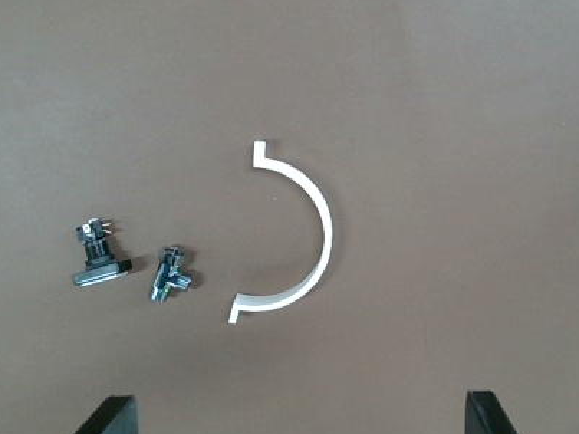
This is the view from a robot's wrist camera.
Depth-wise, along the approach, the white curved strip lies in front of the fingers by 428 millimetres.
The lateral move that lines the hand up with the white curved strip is 90 millimetres to the left.
